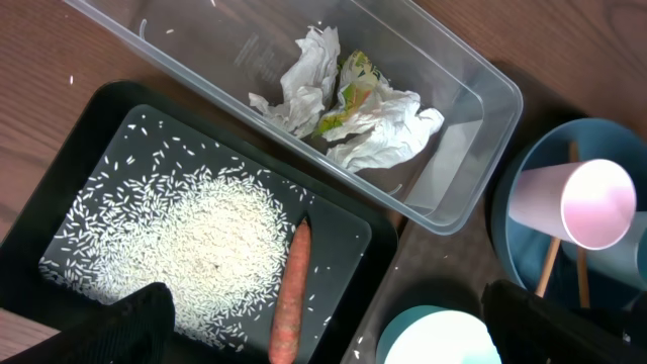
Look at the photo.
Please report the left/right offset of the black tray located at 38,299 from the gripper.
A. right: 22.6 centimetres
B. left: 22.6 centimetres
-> B. left: 22.6 centimetres
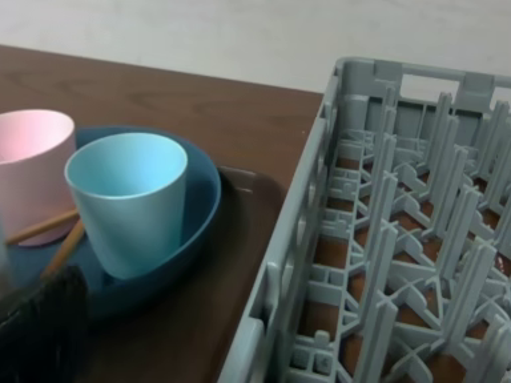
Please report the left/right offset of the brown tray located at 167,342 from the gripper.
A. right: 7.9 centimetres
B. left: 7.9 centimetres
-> B. left: 7.9 centimetres
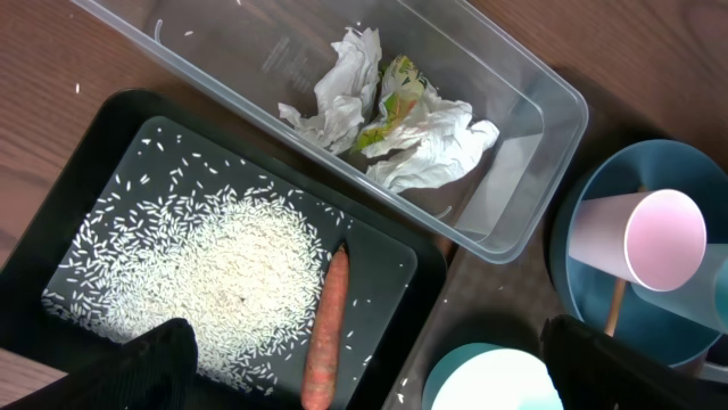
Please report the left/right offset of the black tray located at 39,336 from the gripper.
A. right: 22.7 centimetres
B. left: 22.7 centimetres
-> B. left: 22.7 centimetres
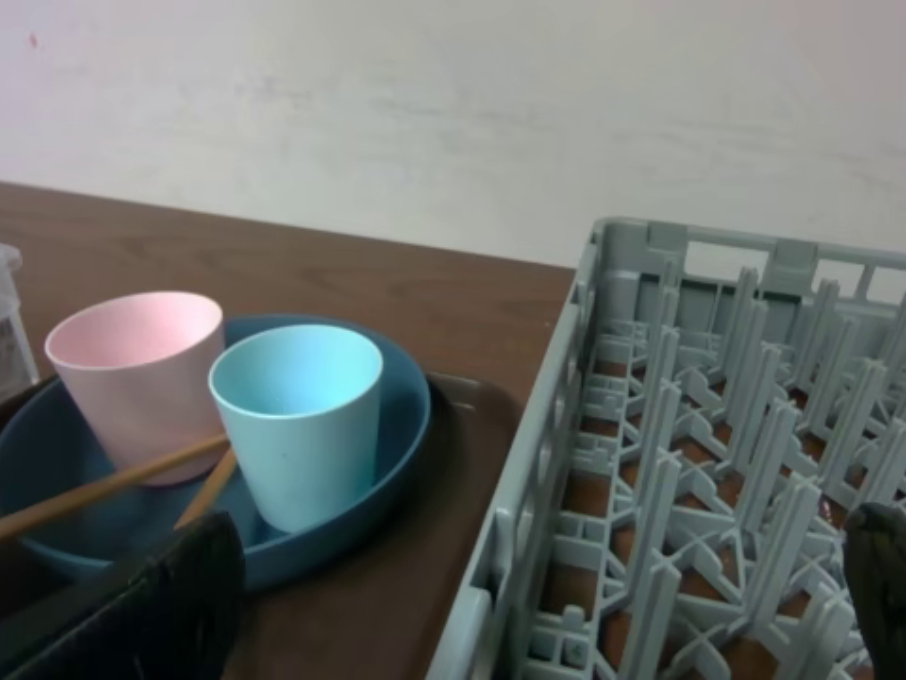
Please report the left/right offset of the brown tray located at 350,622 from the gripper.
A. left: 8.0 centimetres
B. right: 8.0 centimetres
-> A. left: 8.0 centimetres
